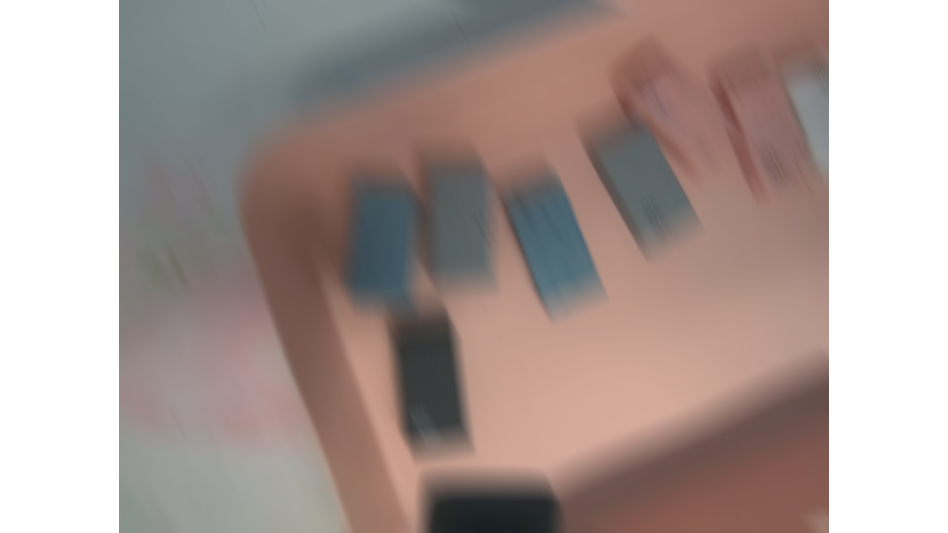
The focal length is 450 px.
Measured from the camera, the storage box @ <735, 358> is twenty centimetres away.
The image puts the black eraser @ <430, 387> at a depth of eighteen centimetres.
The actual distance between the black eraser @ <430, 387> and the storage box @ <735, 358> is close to thirteen centimetres.
